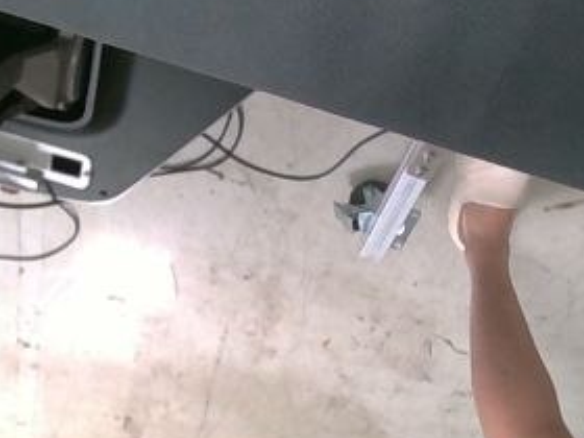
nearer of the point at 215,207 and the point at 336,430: The point at 215,207
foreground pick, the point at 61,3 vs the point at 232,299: The point at 61,3
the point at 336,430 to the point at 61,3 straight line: 183 cm
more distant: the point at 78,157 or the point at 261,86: The point at 78,157
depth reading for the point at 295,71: 22 cm
